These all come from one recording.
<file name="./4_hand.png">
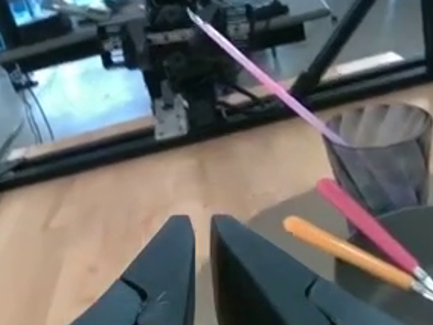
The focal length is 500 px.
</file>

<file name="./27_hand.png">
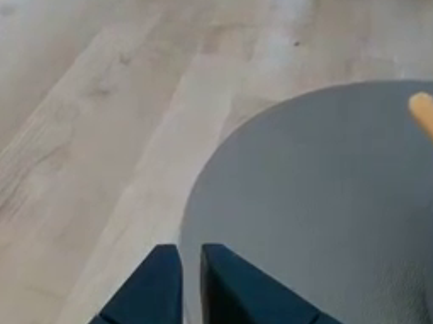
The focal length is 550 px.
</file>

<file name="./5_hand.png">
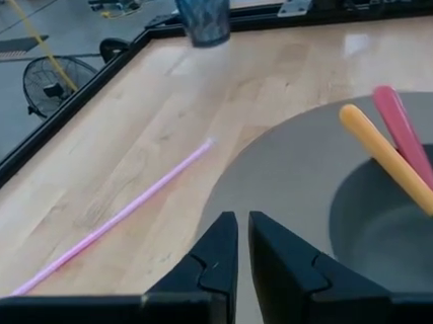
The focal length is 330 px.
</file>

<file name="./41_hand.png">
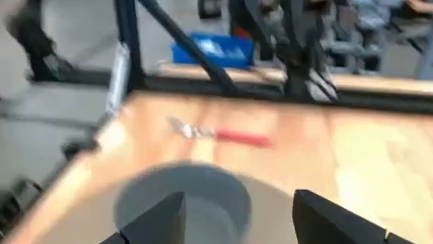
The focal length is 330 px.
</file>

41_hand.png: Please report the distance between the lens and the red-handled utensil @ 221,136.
627mm.
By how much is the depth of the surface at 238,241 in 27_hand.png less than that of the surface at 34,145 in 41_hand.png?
1950mm.
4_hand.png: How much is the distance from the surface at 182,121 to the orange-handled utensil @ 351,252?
465mm.
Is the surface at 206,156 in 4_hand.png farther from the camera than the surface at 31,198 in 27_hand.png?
Yes.
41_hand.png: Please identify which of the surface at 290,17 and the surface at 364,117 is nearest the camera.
The surface at 290,17.
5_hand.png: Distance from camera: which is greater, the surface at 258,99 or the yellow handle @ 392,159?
The surface at 258,99.
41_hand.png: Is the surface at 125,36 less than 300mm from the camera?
No.
